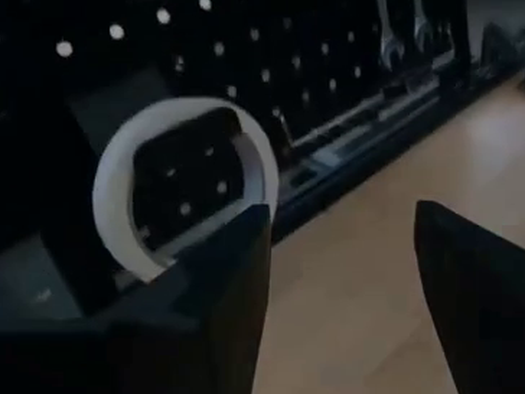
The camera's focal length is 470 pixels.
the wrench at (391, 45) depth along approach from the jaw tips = 0.344m
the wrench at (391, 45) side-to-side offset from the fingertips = 0.076m right
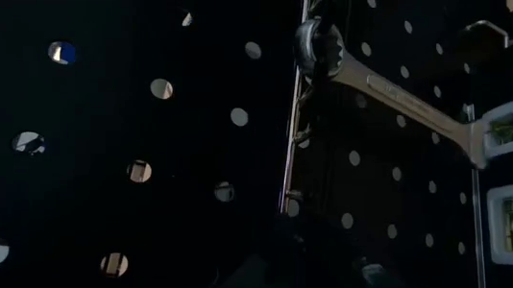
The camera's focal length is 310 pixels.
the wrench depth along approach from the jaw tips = 0.046m
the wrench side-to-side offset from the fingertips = 0.022m right
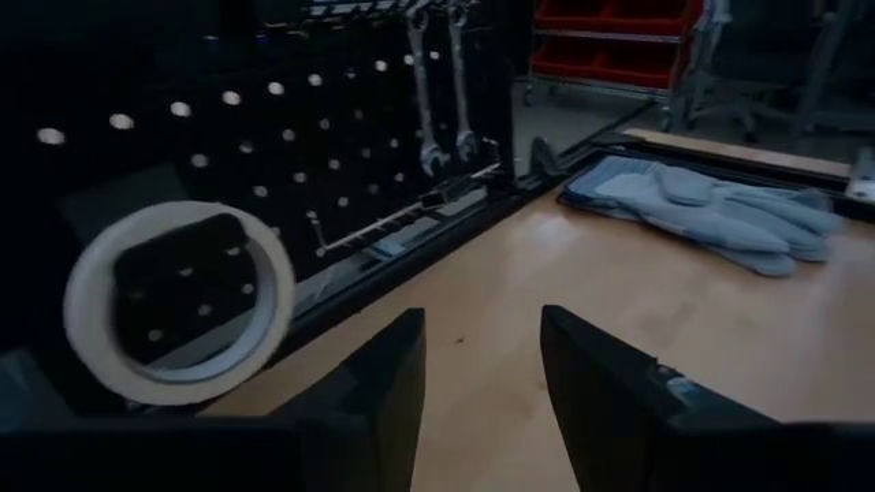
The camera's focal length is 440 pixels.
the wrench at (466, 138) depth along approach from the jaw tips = 0.355m
